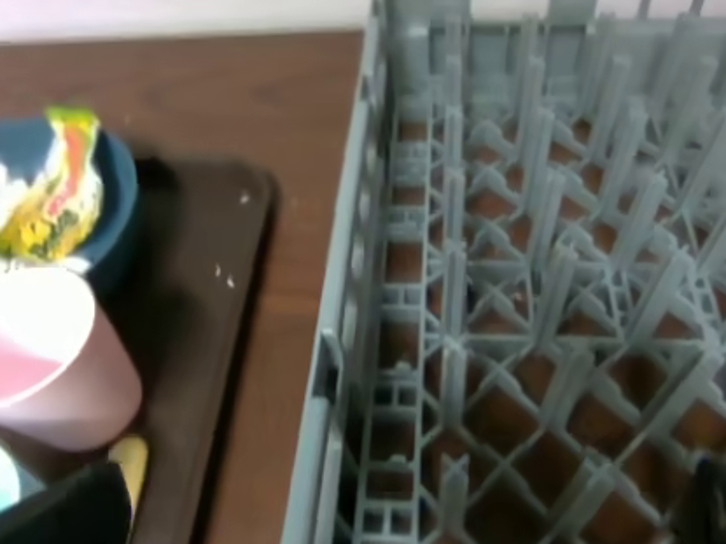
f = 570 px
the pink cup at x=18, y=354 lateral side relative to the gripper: left
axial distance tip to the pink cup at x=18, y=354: 183 mm
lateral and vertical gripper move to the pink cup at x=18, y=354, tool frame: left by 199 mm, then down by 77 mm
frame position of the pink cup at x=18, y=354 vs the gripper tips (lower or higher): higher
